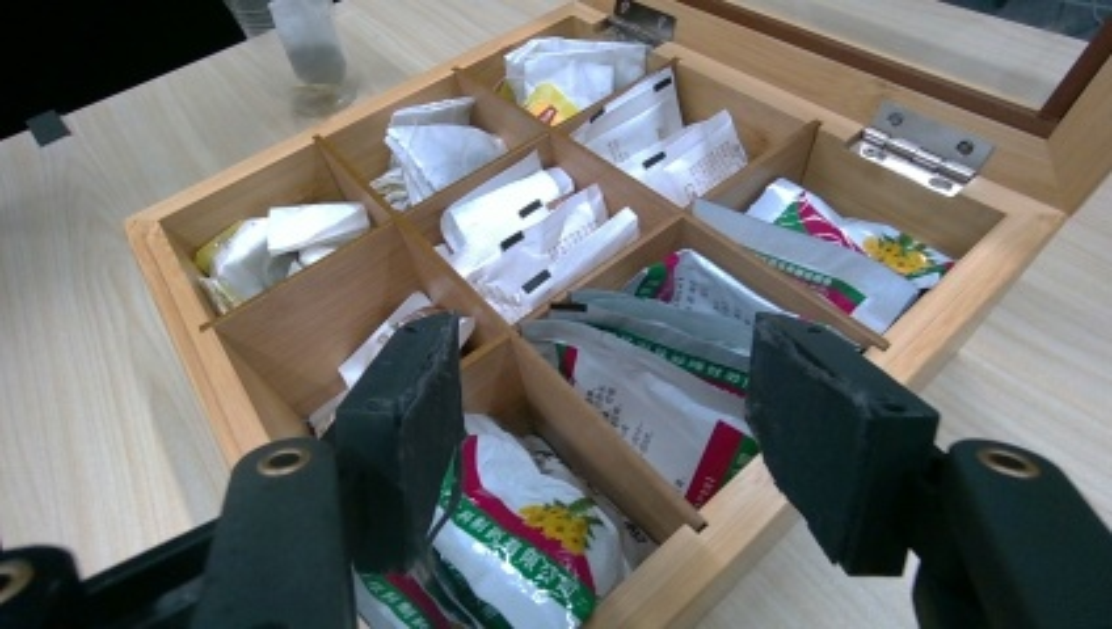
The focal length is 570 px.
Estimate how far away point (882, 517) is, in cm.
6.8
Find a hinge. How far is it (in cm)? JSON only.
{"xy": [924, 150], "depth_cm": 19.3}
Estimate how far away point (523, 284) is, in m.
0.173
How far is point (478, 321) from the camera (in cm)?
17.7
